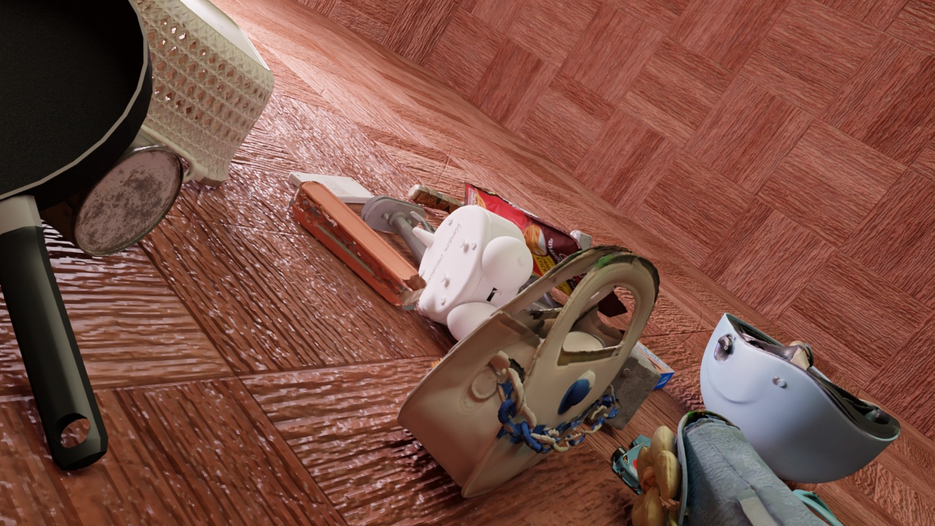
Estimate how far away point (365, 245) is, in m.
0.673
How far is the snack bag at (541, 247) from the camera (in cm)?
74.3
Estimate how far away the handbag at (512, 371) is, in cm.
49.0
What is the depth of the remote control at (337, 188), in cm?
86.1
